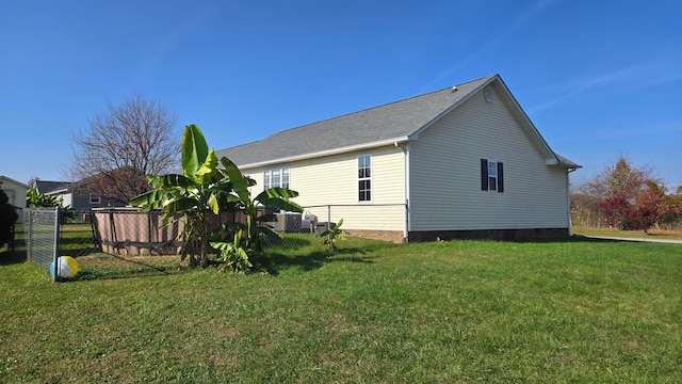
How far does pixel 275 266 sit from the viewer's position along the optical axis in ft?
27.8

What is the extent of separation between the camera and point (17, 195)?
30234mm

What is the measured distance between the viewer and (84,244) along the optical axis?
1229 centimetres

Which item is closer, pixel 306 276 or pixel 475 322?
pixel 475 322

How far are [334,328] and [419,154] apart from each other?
31.8 feet

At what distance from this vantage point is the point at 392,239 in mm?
13359

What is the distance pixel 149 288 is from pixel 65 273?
6.06 ft

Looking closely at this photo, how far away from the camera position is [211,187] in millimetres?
8797

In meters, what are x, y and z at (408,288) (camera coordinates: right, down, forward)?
(1.09, 1.55, 6.43)

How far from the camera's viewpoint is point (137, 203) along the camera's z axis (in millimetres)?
8070

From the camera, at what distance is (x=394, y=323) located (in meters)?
4.80

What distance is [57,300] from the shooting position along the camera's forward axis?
233 inches

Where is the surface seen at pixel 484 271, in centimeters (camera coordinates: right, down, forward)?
(286, 159, 797)

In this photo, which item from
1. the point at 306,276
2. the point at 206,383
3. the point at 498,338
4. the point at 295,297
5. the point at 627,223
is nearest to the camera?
the point at 206,383

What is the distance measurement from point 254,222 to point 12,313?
4198 millimetres

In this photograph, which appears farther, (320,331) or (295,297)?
(295,297)

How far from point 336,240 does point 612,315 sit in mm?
7632

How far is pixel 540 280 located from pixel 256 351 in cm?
543

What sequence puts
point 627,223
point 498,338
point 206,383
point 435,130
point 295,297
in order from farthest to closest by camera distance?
point 627,223, point 435,130, point 295,297, point 498,338, point 206,383

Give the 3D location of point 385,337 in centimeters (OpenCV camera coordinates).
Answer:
(48, 159, 435)

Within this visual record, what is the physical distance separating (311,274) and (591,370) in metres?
4.95

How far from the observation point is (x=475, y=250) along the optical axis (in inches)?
441

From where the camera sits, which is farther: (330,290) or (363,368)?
(330,290)
